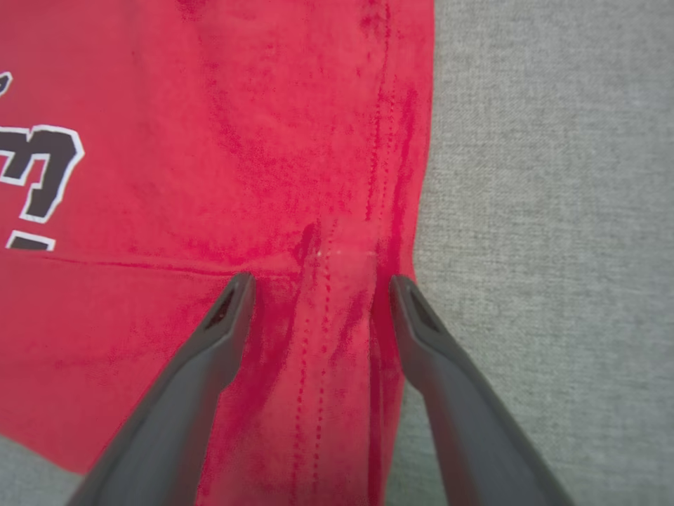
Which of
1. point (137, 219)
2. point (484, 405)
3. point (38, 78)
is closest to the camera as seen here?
point (484, 405)

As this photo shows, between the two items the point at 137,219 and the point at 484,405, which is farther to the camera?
the point at 137,219

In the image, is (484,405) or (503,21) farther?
(503,21)

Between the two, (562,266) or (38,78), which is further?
(38,78)

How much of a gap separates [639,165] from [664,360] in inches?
2.33

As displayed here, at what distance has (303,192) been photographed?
0.122 metres

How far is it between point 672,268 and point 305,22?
153 mm

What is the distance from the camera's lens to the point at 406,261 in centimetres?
11.1

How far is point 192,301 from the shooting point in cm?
11.6

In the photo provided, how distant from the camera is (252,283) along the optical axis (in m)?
0.101

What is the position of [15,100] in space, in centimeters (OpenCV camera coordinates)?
(-16.8, -8.0, 16.2)

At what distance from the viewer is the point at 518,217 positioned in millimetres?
113

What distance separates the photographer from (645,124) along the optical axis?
0.116m

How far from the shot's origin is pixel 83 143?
0.142m

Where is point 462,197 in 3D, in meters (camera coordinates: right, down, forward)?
(0.041, -0.018, 0.117)

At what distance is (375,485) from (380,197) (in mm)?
84

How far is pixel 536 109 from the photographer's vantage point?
4.82 inches

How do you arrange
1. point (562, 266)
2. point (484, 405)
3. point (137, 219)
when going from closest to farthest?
point (484, 405), point (562, 266), point (137, 219)

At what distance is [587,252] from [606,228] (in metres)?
0.010

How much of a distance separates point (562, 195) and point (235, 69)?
128 millimetres

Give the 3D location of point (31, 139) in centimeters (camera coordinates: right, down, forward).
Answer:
(-14.7, -5.5, 15.0)

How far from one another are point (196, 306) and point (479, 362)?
3.61 inches

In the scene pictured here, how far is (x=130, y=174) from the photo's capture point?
0.437 ft
